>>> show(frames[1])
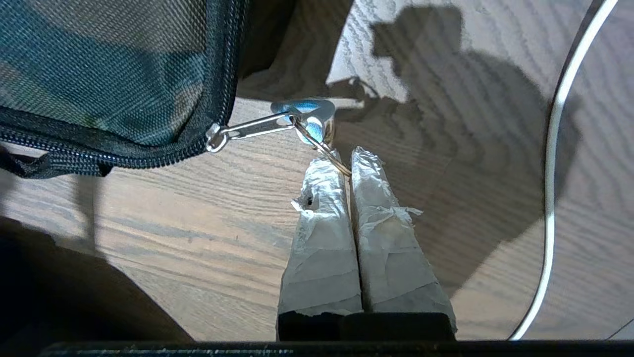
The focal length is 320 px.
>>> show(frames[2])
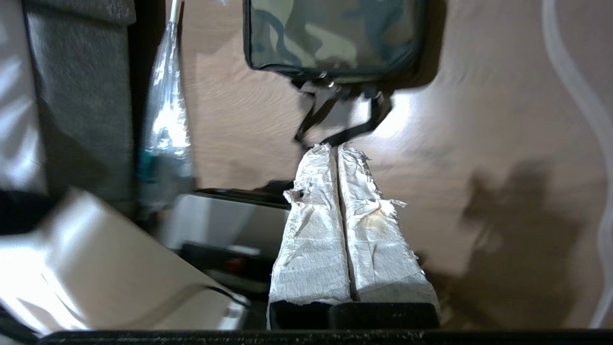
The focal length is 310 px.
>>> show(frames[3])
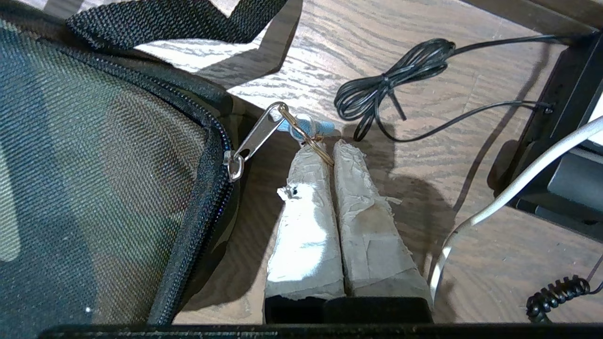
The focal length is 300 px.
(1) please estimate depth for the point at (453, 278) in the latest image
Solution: 31.5 centimetres.
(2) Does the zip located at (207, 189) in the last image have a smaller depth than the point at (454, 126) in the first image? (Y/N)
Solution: Y.
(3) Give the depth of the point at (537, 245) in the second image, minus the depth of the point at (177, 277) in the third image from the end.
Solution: 20.6 centimetres.
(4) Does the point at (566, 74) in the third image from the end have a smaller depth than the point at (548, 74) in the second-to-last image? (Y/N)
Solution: Y.
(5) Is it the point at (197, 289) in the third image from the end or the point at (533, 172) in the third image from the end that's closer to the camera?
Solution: The point at (533, 172) in the third image from the end.
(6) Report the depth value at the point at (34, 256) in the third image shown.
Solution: 11.3 centimetres.
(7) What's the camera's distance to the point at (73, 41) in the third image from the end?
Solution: 10.2 centimetres.
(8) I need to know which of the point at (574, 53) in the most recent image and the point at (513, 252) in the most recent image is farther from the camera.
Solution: The point at (513, 252) in the most recent image.
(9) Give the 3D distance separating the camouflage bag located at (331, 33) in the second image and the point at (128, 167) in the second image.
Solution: 66.2 centimetres.
